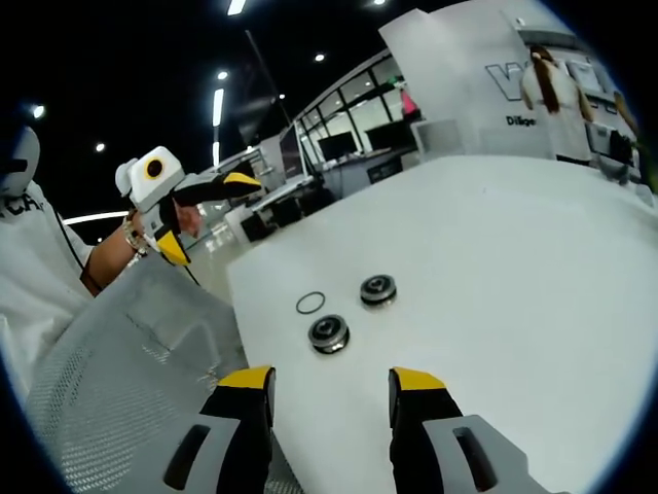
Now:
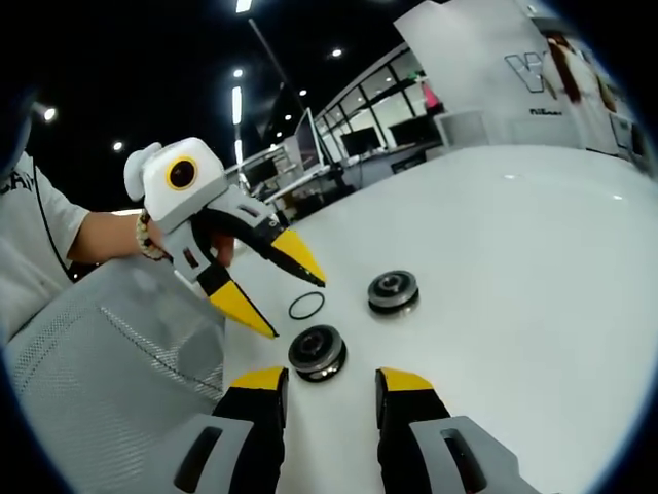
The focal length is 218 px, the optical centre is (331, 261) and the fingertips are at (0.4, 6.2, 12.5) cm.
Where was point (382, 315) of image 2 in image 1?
[371, 306]
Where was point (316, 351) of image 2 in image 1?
[329, 332]
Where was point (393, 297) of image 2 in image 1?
[378, 294]
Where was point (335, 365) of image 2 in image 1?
[341, 342]
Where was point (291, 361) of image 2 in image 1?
[310, 339]
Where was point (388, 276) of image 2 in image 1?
[374, 278]
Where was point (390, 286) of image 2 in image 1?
[376, 286]
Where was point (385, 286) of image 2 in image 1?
[372, 286]
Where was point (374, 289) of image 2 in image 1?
[365, 288]
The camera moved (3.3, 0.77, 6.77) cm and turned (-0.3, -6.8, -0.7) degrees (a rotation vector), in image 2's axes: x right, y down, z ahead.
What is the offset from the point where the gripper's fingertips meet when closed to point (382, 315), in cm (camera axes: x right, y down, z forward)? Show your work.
Same point in image 1: (371, 306)
Lens distortion: small
Without the rotation = (371, 306) rotated by (0.3, 6.8, 0.7) degrees = (398, 307)
Shift in x = 398 - 382 = 16 px
Pixels from centre = 398 - 331 = 67 px
Depth = (focal length * move right - pixels from centre * move ahead) / shift = (218 * 3.3 - 67 * 6.77) / 16 = (719.4 - 453.59) / 16 = 265.81 / 16 = 16.6 cm
Right of the camera ≈ 4.1 cm
Down from the camera ≈ 4.3 cm
From the fingertips = (right, down, depth) - fingertips = (4.1, 4.3, 16.6) - (0.4, 6.2, 12.5) = (3.7, -1.9, 4.1) cm
Between the fingers? no
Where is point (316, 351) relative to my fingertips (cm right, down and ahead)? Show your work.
Same point in image 1: (329, 332)
Lens distortion: small
Without the rotation = (329, 332) rotated by (0.3, 6.8, 0.7) degrees = (354, 331)
Shift in x = 354 - 316 = 38 px
Pixels from centre = 354 - 331 = 23 px
Depth = (focal length * move right - pixels from centre * move ahead) / shift = (218 * 3.3 - 23 * 6.77) / 38 = (719.4 - 155.71) / 38 = 563.69 / 38 = 14.8 cm
Right of the camera ≈ -1.1 cm
Down from the camera ≈ 6.5 cm
From the fingertips = (right, down, depth) - fingertips = (-1.1, 6.5, 14.8) - (0.4, 6.2, 12.5) = (-1.5, 0.3, 2.3) cm
Between the fingers? no
